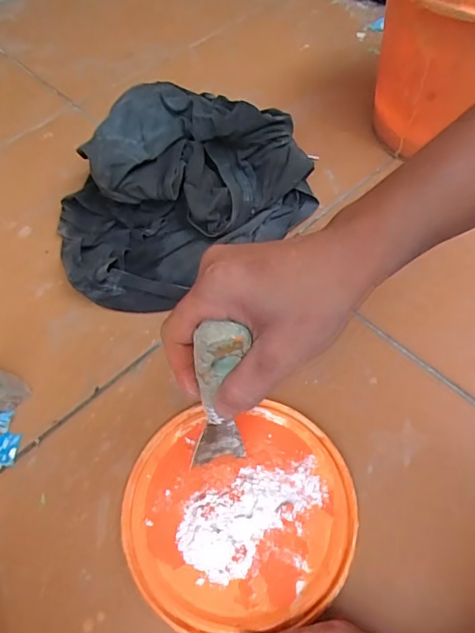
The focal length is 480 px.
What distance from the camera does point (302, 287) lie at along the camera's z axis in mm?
235

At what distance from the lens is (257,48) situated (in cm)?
76.9

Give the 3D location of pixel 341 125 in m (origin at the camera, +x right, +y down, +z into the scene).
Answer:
(0.136, -0.250, 0.623)

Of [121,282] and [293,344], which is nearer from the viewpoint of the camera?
[293,344]

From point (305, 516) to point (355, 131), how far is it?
473 mm

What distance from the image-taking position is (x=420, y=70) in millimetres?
491

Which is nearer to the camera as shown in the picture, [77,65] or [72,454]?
[72,454]

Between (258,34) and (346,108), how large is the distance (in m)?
0.25

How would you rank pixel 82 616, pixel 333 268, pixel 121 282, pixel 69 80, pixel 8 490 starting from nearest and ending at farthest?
1. pixel 333 268
2. pixel 82 616
3. pixel 8 490
4. pixel 121 282
5. pixel 69 80

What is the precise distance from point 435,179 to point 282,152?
0.31 meters

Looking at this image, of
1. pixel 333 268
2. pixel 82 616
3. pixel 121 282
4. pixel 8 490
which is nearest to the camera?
pixel 333 268

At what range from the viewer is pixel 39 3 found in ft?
2.92

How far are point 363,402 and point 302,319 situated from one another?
0.21m

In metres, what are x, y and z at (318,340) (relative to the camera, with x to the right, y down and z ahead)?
(0.041, 0.012, 0.245)

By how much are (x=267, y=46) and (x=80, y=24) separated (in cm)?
33.2

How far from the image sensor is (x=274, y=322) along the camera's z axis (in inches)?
9.41

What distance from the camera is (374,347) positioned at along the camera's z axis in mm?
449

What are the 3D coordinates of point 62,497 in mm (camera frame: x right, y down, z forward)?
(-142, 147, 396)

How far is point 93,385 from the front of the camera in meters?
0.45

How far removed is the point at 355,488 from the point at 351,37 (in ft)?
2.31

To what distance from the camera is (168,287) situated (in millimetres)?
481

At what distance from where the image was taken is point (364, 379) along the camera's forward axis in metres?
0.43

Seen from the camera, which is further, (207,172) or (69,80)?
(69,80)
